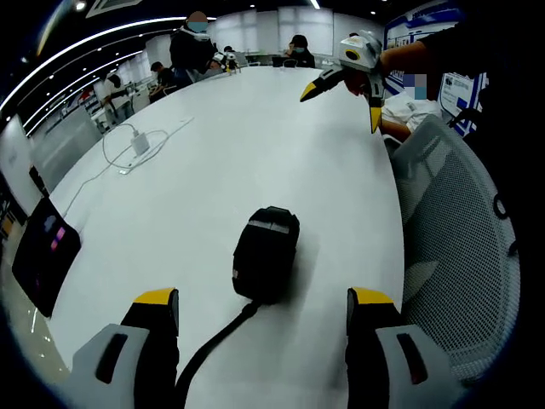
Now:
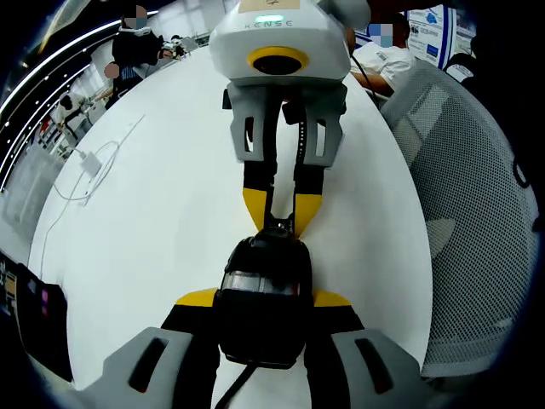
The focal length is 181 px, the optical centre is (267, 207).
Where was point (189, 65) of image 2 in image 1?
[241, 80]
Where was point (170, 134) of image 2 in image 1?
[218, 139]
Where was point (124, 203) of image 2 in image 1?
[169, 180]
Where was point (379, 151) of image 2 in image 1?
[379, 186]
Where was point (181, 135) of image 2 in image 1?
[228, 142]
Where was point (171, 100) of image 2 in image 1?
[221, 110]
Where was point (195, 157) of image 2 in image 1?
[237, 162]
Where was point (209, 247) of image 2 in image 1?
[234, 224]
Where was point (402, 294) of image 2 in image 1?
hidden
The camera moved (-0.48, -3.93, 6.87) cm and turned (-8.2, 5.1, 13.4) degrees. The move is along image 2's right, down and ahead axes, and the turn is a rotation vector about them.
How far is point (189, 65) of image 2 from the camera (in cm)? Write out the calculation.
Match in image 1: (241, 80)
Lens distortion: too large to triangulate
Estimated depth ≈ 66.5 cm
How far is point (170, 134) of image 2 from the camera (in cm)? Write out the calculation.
Match in image 1: (218, 139)
Lens distortion: too large to triangulate
Estimated depth ≈ 29.0 cm
